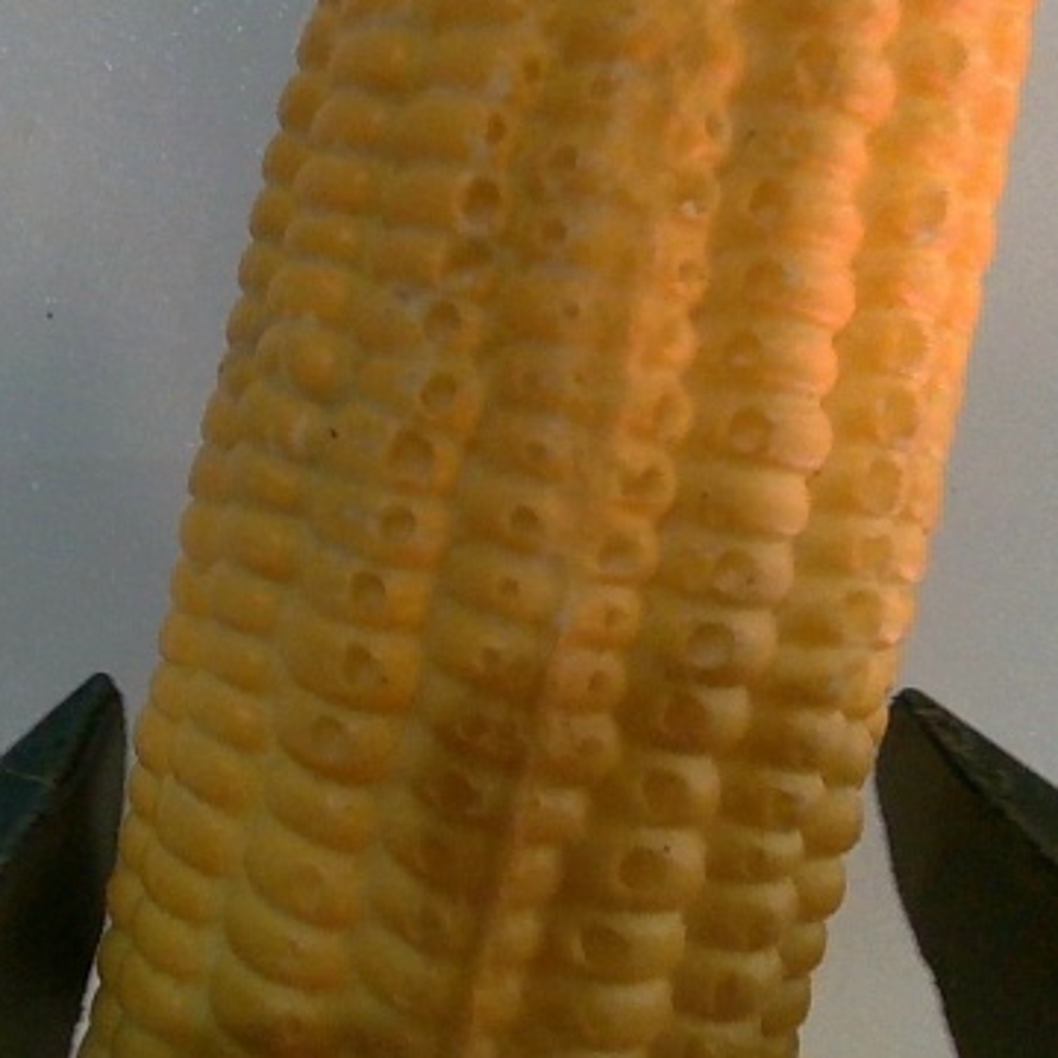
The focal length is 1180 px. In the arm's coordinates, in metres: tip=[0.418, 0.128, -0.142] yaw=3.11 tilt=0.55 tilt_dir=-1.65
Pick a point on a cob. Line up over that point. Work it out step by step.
Cob: at (583, 480)
Going straight down, the gripper lands at: (498, 725)
Gap right in the image ≈ 0.000 m
Gap up in the image ≈ 0.021 m
Image right, in the arm's axes = (cos(yaw), sin(yaw)) = (cos(3.11), sin(3.11)) = (-1.000, 0.032)
Image up, in the arm's axes = (-sin(yaw), cos(yaw)) = (-0.032, -1.000)
Move = gap right × image right + gap up × image up = 0.000 × (-1.000, 0.032) + 0.021 × (-0.032, -1.000) = (-0.001, -0.021) m
New position = tip + move = (0.418, 0.128) + (-0.001, -0.021) = (0.417, 0.107) m
Distance to move = √((-0.001)² + (-0.021)²) = 0.021 m
Already lined up (within 0.02 m)? 0.021 ≥ 0.02, so no
